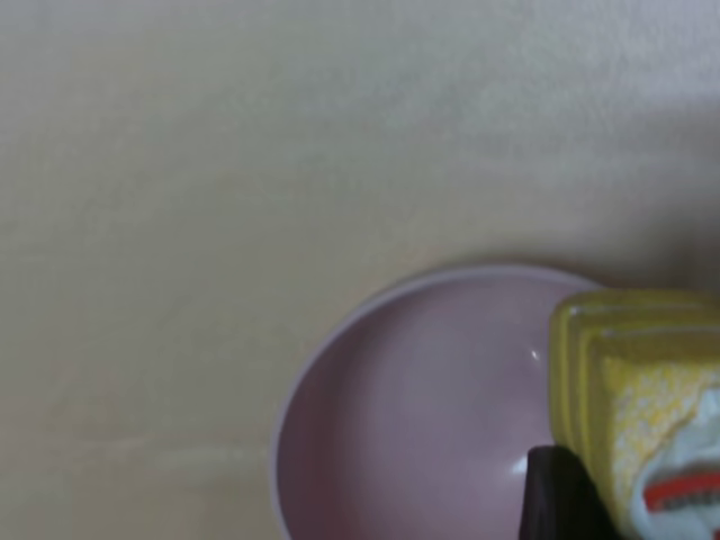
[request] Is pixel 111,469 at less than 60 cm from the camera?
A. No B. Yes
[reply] B.
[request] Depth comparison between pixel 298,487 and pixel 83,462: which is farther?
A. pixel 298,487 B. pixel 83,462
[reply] B.
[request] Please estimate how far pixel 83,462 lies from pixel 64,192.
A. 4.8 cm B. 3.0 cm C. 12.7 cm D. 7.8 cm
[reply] C.
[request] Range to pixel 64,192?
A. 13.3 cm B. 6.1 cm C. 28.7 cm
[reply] C.
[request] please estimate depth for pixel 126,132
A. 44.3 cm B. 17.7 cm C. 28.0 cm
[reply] C.
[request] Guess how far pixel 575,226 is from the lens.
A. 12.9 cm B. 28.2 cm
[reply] B.
